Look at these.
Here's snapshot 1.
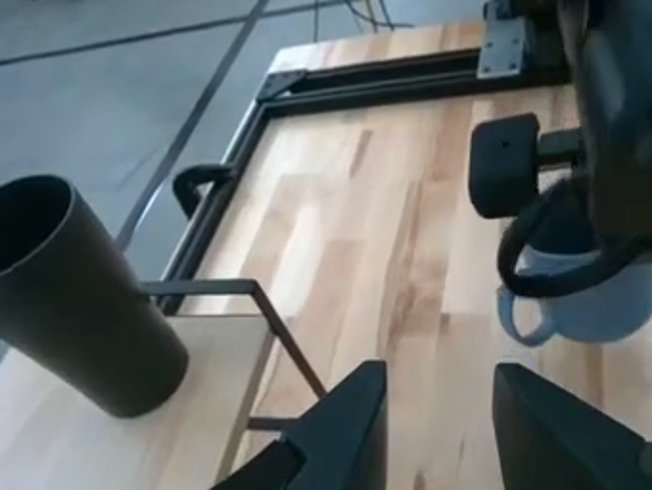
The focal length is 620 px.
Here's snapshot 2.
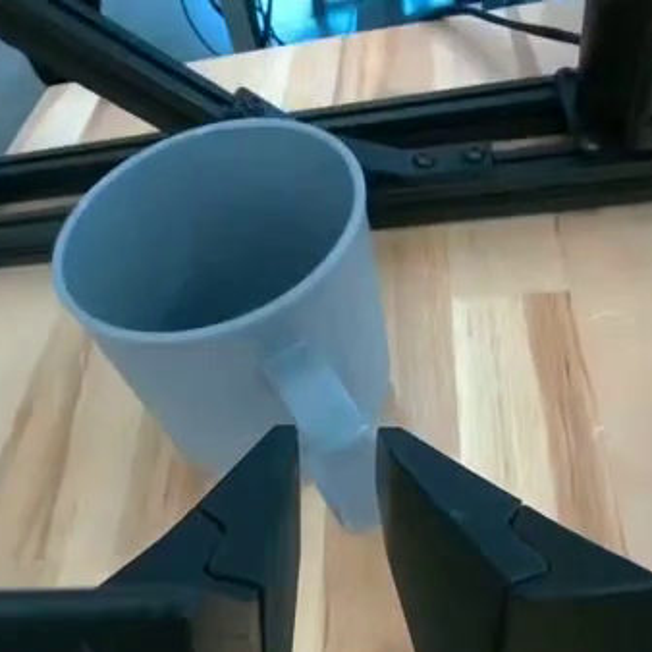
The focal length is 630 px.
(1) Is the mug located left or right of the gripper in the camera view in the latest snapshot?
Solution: left
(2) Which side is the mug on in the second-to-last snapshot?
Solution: right
